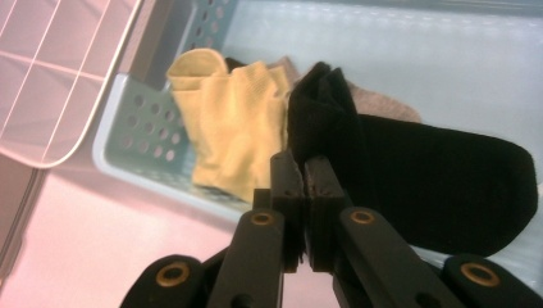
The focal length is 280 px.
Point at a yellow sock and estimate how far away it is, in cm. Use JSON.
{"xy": [237, 135], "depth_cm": 19.3}
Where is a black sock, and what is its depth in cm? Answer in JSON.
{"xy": [434, 186], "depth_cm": 19.0}
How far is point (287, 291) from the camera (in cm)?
21.1
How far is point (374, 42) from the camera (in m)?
0.225
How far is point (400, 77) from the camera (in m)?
0.215
